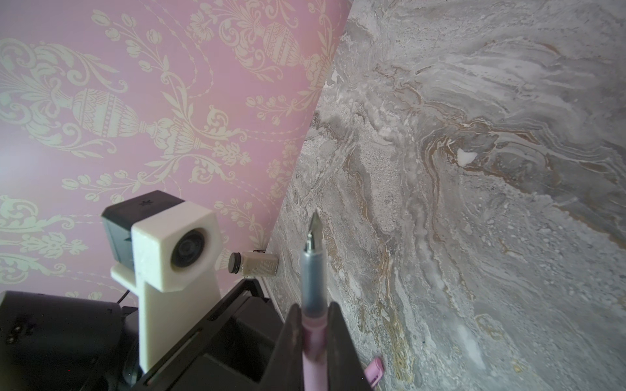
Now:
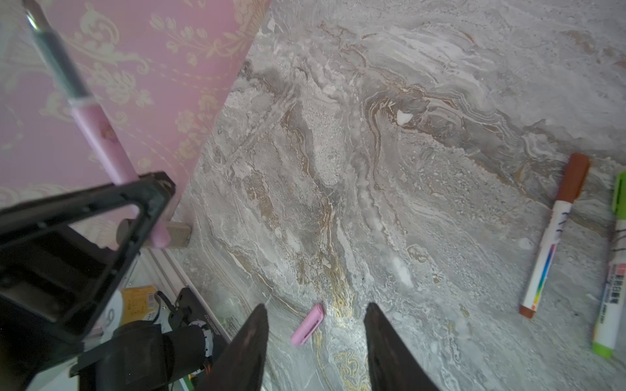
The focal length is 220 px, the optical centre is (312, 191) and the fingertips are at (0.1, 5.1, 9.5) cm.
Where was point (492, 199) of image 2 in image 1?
[603, 270]
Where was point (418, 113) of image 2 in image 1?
[484, 152]
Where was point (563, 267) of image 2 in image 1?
out of view
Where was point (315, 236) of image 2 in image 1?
[374, 283]
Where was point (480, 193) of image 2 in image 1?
[582, 259]
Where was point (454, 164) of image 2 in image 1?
[538, 216]
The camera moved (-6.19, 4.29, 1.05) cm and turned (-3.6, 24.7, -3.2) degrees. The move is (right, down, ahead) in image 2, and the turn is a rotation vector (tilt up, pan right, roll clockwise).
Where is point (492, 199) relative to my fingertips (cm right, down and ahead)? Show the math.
Match in image 1: (603, 270)
Lens distortion: small
Without the rotation = (603, 270) rotated by (3.6, -24.7, 3.2) degrees = (425, 241)
Disparity in x = 425 - 492 = -67 px
Pixels from centre = 425 - 312 = 113 px
Depth = (focal length · move right - pixels from centre · move ahead) / disparity = (220 · (-6.19) - 113 · 1.05) / (-67) = (-1361.8 - 118.65) / (-67) = -1480.45 / (-67) = 22.1 cm
Right of the camera = (x - centre x) · depth / focal length = (492 - 312) · 22.1 / 220 = 18.1 cm
Down from the camera = (y - centre y) · depth / focal length = (199 - 191) · 22.1 / 220 = 0.8 cm
Offset = (right, down, depth) - fingertips = (18.1, 0.8, 22.1) - (0.1, 5.1, 9.5) = (18.0, -4.3, 12.6) cm
Would closing now pinch that exact spot? no
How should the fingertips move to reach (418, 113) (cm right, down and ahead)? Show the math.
Match in image 1: (484, 152)
Lens distortion: small
Without the rotation = (484, 152) rotated by (3.6, -24.7, 3.2) degrees = (367, 152)
Disparity in x = 367 - 418 = -51 px
Pixels from centre = 367 - 312 = 55 px
Depth = (focal length · move right - pixels from centre · move ahead) / disparity = (220 · (-6.19) - 55 · 1.05) / (-51) = (-1361.8 - 57.75) / (-51) = -1419.55 / (-51) = 27.8 cm
Right of the camera ≈ 13.4 cm
Down from the camera ≈ -9.2 cm
Offset = (right, down, depth) - fingertips = (13.4, -9.2, 27.8) - (0.1, 5.1, 9.5) = (13.3, -14.3, 18.3) cm
Would closing now pinch that exact spot? no
